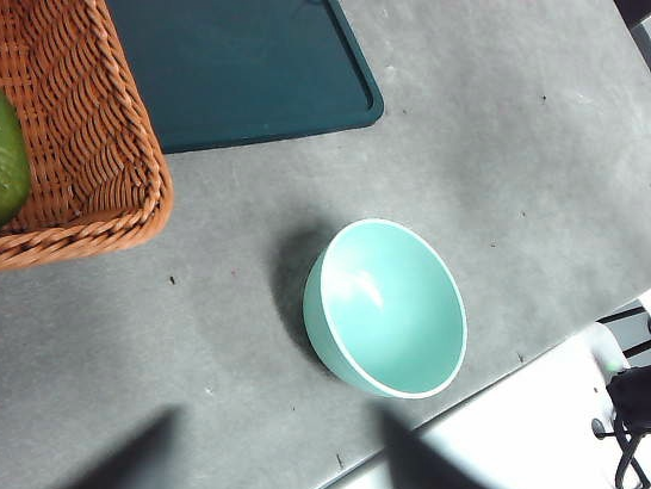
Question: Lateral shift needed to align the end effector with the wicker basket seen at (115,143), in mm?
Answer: For the wicker basket seen at (115,143): 90 mm to the left.

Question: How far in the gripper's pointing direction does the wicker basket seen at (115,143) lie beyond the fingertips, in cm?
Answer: Something like 20.0 cm.

